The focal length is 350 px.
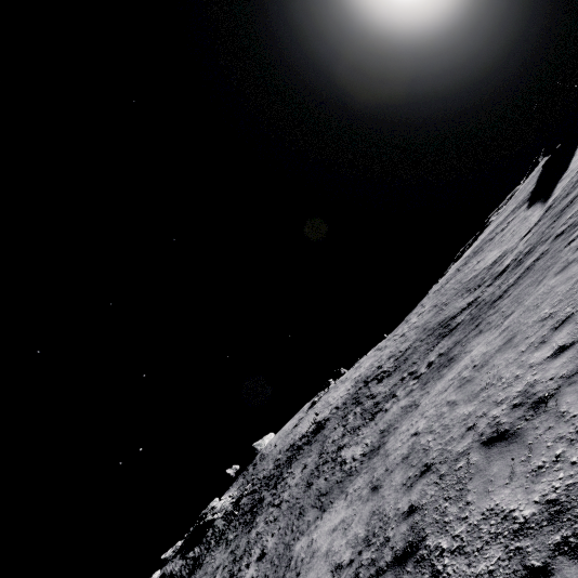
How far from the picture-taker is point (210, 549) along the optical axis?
119ft

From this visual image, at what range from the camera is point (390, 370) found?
25571mm

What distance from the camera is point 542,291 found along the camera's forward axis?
9222 mm

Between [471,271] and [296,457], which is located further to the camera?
[296,457]

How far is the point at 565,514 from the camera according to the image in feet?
10.9

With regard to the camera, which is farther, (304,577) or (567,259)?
(304,577)

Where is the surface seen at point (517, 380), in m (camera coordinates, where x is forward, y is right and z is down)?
(6.64, 4.45, 1.79)

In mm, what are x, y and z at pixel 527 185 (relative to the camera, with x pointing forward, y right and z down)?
(41711, 28604, -12250)

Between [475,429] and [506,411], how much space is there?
33.2 inches

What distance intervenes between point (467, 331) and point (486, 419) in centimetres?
886

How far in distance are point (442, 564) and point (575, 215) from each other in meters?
12.3

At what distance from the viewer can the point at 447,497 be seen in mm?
5722

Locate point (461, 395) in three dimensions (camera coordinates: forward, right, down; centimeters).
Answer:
(900, 455, 282)

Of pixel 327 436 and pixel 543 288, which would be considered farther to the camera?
pixel 327 436

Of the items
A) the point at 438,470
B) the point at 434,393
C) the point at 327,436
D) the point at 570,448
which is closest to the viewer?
the point at 570,448

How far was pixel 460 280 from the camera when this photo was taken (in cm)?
2902

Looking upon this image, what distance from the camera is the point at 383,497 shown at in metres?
8.86

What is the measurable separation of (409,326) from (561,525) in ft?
104

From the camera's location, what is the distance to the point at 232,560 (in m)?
24.0

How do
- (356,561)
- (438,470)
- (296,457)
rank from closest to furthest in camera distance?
(438,470), (356,561), (296,457)

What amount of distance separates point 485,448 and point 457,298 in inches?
820

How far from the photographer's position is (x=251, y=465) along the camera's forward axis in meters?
54.8

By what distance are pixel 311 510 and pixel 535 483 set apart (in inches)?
602
